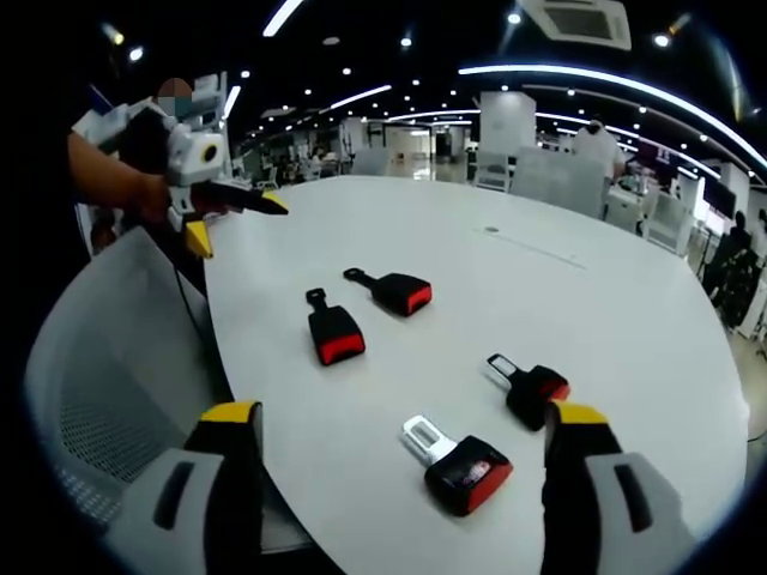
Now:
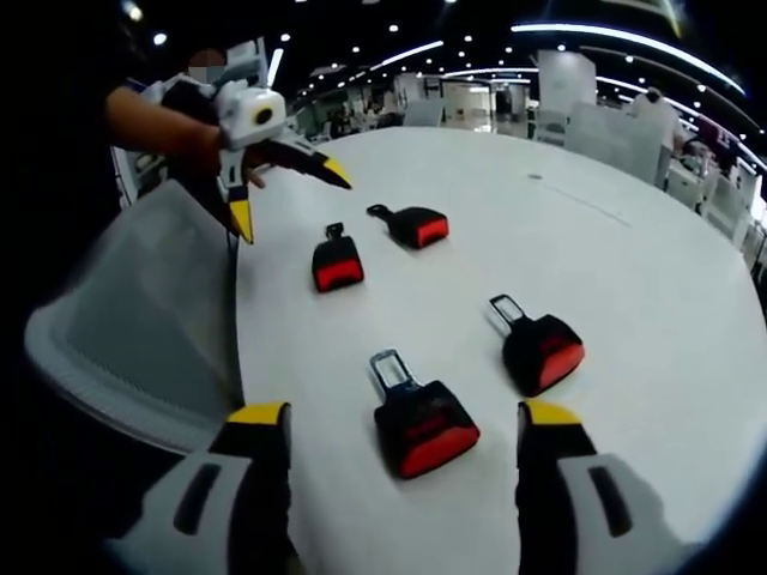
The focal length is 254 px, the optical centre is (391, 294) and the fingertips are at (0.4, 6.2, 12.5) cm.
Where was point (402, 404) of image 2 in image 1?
[446, 460]
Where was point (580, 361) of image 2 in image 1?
[568, 396]
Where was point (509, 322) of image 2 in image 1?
[508, 377]
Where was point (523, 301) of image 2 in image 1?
[510, 355]
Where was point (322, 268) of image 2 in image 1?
[326, 343]
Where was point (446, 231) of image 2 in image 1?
[430, 297]
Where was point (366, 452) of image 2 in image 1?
[422, 506]
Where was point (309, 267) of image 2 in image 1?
[308, 340]
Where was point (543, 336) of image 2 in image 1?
[539, 383]
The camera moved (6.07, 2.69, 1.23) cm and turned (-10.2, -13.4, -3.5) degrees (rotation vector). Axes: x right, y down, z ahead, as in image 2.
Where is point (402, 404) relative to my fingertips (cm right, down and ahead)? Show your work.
In image 1: (446, 460)
Lens distortion: too large to triangulate
Depth by eye ≈ 13.2 cm
Right of the camera ≈ 0.6 cm
Down from the camera ≈ 6.1 cm
Offset = (right, down, depth) - fingertips = (0.6, 6.1, 13.2) - (0.4, 6.2, 12.5) = (0.2, -0.1, 0.7) cm
Would the fingertips close on that exact spot? maybe
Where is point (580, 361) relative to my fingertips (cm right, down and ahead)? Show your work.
In image 1: (568, 396)
Lens distortion: too large to triangulate
Depth by eye ≈ 13.6 cm
Right of the camera ≈ 13.1 cm
Down from the camera ≈ 4.6 cm
Offset = (right, down, depth) - fingertips = (13.1, 4.6, 13.6) - (0.4, 6.2, 12.5) = (12.7, -1.6, 1.1) cm
Would the fingertips close on that exact spot? no
